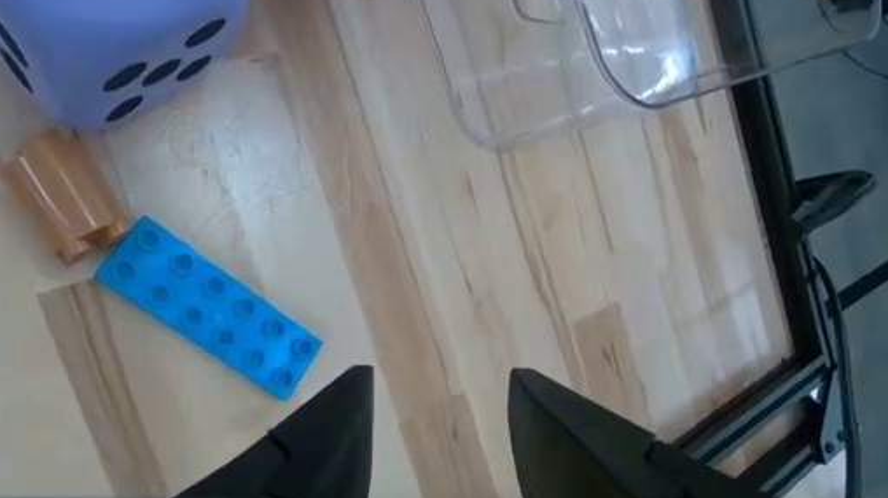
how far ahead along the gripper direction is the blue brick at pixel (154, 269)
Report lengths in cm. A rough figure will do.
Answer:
Something like 13 centimeters.
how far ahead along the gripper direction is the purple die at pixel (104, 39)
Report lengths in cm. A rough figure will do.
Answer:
Something like 9 centimeters.
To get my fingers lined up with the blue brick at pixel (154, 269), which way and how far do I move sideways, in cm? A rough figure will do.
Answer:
Best guess: 11 centimeters left.
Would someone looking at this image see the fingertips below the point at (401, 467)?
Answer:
No.
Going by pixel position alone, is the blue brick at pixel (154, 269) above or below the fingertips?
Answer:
The blue brick at pixel (154, 269) appears above the fingertips in the image.
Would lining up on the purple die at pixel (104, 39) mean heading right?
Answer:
No
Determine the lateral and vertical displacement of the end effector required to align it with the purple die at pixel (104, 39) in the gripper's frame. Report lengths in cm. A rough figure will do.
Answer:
It's 10 centimeters left and 7 centimeters up.
